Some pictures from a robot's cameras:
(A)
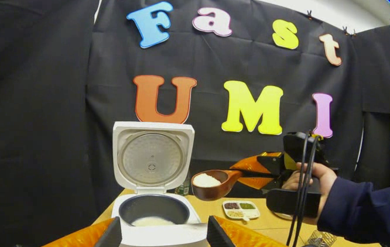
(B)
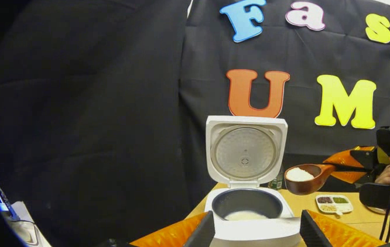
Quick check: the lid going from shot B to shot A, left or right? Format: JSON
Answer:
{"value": "left"}
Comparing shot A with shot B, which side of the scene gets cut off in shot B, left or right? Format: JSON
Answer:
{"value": "right"}
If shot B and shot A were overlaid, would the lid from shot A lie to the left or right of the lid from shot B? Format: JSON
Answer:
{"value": "left"}
